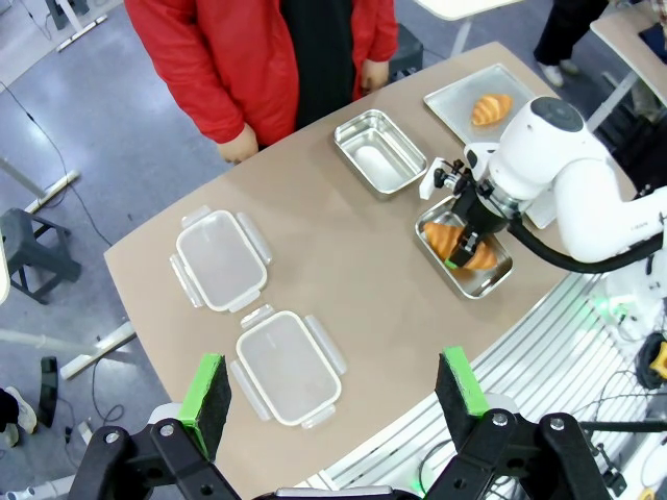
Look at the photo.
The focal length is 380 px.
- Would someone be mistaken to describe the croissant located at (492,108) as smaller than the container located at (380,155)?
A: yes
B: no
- B
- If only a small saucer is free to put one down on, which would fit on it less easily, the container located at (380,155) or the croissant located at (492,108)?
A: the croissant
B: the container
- B
